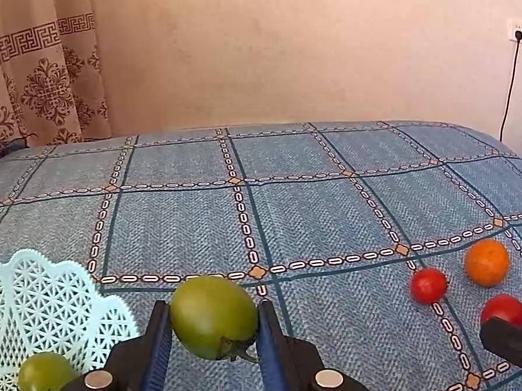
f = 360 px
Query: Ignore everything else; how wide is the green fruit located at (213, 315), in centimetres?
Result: 2.8 centimetres.
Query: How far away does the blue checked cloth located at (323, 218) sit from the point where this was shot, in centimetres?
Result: 30.7 centimetres.
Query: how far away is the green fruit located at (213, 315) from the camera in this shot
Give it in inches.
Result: 4.3 inches.
